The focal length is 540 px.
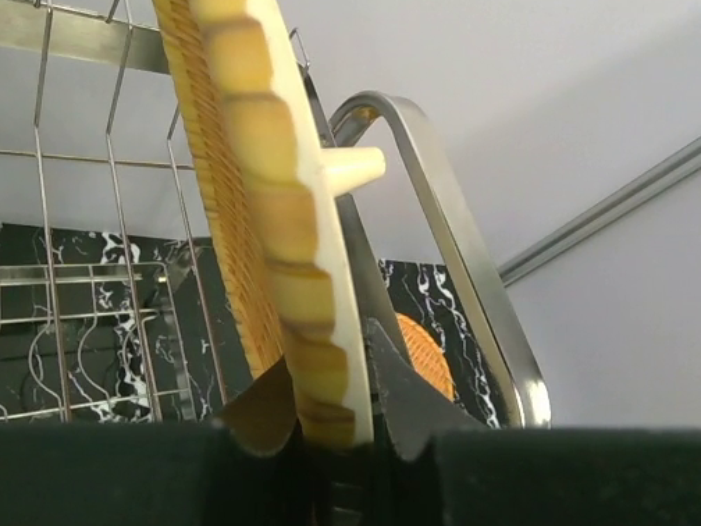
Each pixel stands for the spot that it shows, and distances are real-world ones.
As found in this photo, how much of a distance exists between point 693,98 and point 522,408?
55.6cm

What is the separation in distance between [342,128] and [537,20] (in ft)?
0.846

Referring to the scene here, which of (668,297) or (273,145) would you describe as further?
(668,297)

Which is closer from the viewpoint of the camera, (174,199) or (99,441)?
(99,441)

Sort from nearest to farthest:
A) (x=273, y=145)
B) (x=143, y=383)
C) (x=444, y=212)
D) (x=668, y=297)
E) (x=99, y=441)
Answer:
(x=99, y=441), (x=273, y=145), (x=444, y=212), (x=143, y=383), (x=668, y=297)

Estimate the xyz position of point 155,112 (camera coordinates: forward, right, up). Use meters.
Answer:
(0.449, -0.162, 0.125)

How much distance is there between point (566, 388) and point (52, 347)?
27.06 inches

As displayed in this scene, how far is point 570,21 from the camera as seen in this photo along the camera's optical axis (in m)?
0.453

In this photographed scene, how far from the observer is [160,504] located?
3.1cm

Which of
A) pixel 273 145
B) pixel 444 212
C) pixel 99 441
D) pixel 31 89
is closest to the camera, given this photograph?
pixel 99 441

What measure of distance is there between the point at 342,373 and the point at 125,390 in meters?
0.514

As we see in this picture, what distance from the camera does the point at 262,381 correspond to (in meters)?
0.096

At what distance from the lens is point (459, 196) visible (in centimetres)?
23.9

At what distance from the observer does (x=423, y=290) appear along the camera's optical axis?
0.815 metres

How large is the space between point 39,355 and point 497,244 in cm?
62.5

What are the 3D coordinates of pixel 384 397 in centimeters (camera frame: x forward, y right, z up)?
(9.0, 0.6, -2.2)

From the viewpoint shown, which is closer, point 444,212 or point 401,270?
point 444,212

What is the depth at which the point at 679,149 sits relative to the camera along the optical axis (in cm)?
68.6

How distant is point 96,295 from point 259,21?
0.552 m

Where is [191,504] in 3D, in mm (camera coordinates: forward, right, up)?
(35, -10, -16)

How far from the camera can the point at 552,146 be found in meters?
0.623

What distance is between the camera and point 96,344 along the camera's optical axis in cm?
53.3

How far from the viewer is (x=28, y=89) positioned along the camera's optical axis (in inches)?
15.82
